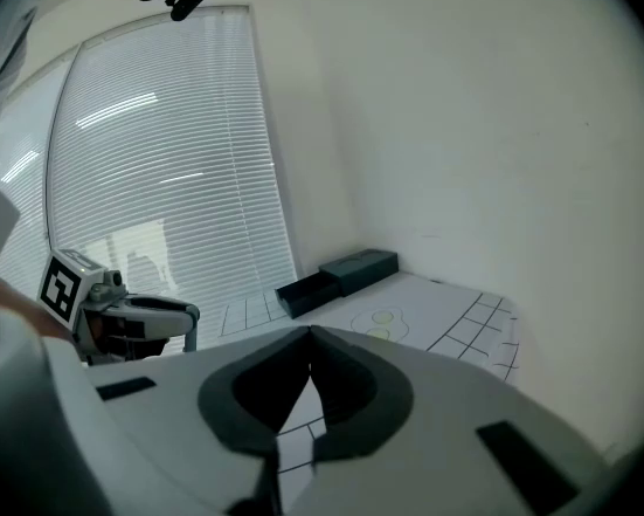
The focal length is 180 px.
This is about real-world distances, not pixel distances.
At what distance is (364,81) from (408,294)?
2.265ft

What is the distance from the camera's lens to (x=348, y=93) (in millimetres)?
505

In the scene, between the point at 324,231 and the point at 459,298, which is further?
the point at 324,231

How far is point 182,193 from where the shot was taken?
1.679 ft

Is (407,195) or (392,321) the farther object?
(407,195)

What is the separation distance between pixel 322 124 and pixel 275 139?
0.736 ft

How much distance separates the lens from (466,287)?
0.38 meters

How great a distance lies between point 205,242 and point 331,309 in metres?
0.51

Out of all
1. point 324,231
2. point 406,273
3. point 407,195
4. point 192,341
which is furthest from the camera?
point 324,231

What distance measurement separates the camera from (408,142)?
0.41 metres

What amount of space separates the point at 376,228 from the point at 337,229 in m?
0.17

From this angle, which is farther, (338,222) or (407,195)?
(338,222)

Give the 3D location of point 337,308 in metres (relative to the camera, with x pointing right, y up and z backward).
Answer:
(0.040, -0.133, -0.460)

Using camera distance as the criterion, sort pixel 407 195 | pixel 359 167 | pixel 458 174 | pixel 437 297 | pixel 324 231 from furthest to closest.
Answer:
pixel 324 231
pixel 359 167
pixel 407 195
pixel 437 297
pixel 458 174

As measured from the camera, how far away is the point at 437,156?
13.86 inches

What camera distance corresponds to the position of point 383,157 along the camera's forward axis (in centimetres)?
49.9

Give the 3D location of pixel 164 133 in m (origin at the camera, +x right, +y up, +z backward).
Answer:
(-0.600, 0.463, -0.430)

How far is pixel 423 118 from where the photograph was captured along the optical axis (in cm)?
33.7

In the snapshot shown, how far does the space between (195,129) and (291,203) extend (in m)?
0.49

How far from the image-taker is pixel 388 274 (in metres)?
0.57

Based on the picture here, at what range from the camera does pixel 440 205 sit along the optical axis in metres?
0.40

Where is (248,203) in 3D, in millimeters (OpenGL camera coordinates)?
(-281, 208, -620)

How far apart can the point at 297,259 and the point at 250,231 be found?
21.3cm
